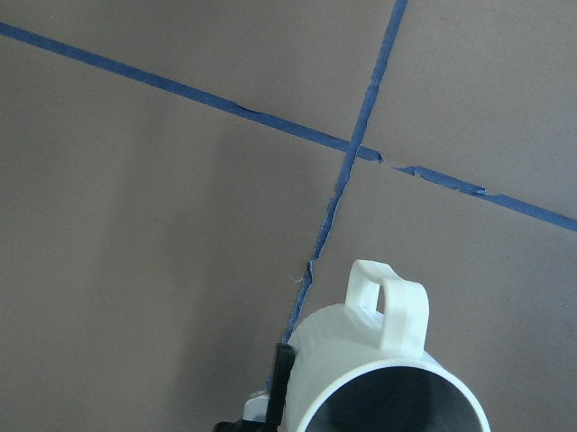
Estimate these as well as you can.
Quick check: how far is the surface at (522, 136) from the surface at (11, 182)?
45.0 cm
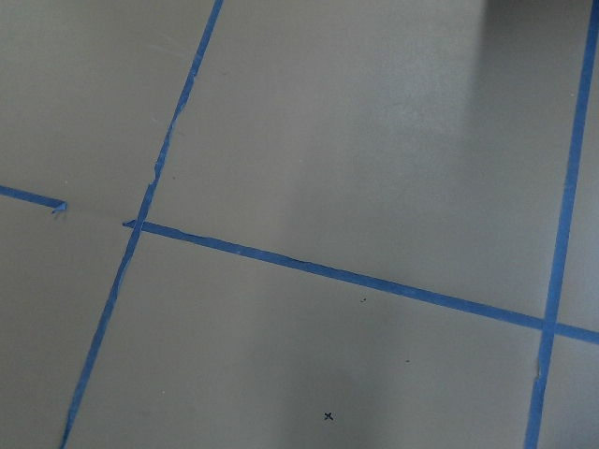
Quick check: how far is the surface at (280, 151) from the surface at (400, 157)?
12.1 cm
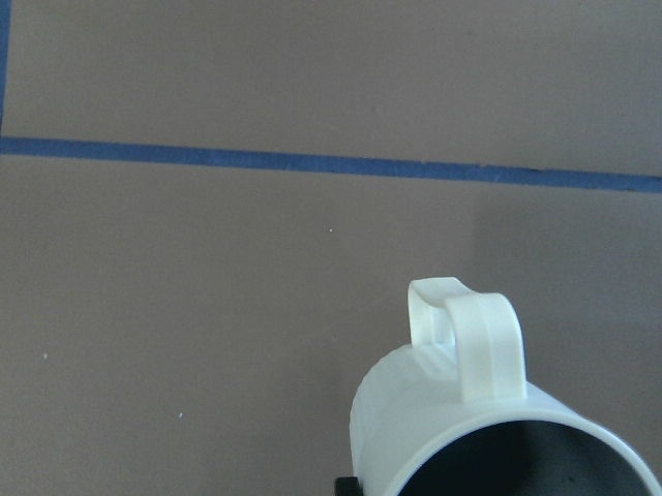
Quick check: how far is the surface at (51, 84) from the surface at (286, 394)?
21.1 cm
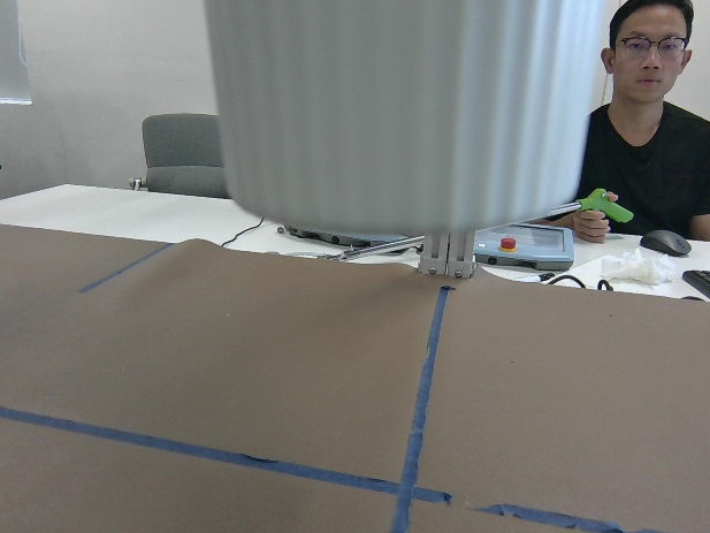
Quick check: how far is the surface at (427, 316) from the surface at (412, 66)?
41.4 cm
